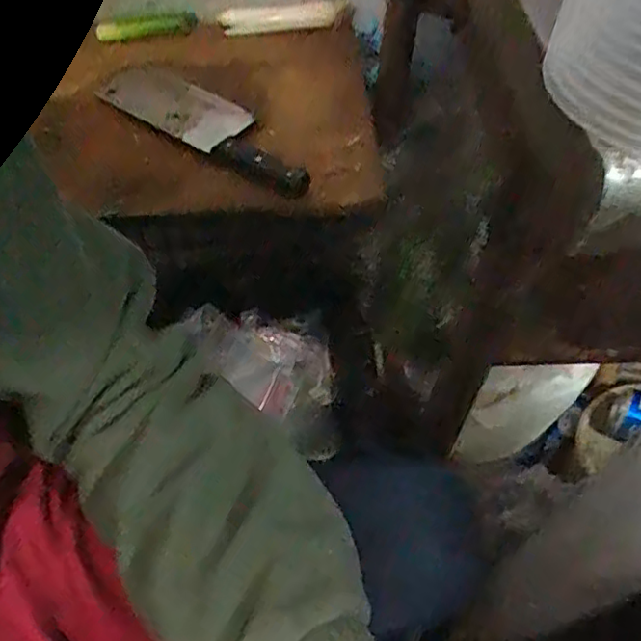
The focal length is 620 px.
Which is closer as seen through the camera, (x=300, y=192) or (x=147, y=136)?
(x=300, y=192)

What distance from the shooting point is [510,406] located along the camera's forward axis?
2.732 ft

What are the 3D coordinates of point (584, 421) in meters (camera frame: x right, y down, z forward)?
(0.356, 0.137, 0.841)

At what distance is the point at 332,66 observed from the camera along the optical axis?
712 mm

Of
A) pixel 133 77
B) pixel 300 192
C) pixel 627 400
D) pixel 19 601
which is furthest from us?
pixel 627 400

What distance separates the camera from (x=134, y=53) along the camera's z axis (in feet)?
2.481

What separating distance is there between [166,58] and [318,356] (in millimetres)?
424

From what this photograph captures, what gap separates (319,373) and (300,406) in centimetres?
4.6

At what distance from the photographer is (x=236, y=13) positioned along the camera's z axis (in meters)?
0.797

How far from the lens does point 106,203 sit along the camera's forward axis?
0.700 meters

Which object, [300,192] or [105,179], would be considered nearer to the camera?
[300,192]

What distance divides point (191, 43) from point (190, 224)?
0.271 meters

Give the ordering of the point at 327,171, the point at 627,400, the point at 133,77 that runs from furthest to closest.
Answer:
1. the point at 627,400
2. the point at 133,77
3. the point at 327,171

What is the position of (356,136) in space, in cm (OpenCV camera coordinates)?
(3.9, -20.2, 68.4)

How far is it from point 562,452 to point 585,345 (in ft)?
1.359

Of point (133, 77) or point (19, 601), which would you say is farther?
point (133, 77)

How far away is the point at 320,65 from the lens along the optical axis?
723mm

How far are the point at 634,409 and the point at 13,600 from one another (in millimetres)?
720

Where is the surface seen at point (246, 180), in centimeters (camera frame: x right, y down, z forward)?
(-7.4, -13.9, 62.2)

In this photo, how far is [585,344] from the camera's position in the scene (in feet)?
1.625

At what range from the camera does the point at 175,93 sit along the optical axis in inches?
27.40

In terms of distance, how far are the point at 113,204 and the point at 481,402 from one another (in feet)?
1.685

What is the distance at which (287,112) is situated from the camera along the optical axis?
0.728 m
